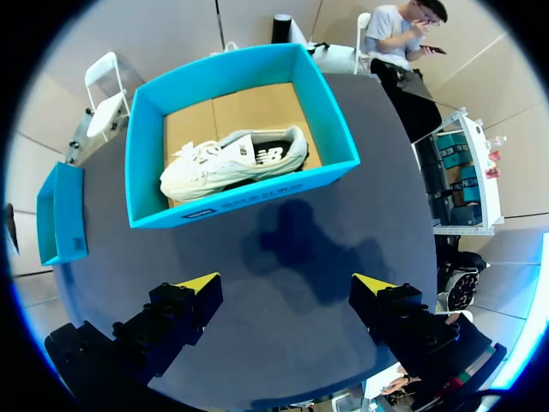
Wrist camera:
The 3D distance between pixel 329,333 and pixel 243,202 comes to 14.5 inches.
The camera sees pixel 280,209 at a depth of 14.6 inches.
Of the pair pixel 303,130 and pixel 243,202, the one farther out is pixel 303,130.
